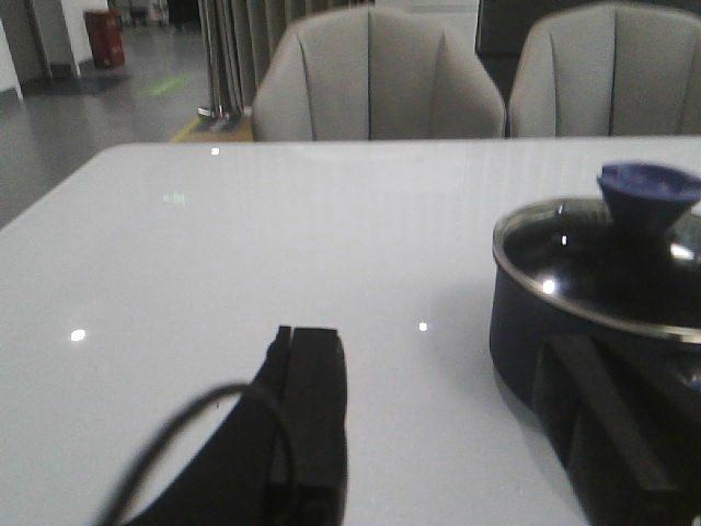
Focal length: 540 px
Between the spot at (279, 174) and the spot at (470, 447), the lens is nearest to the spot at (470, 447).
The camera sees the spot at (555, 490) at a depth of 29.3 cm.
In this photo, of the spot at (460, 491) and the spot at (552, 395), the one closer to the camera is the spot at (552, 395).
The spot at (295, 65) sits 105.7 cm from the camera.
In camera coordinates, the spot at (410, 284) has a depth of 48.4 cm.
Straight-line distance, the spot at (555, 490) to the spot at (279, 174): 54.3 cm.
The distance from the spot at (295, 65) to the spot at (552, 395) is 103.6 cm.
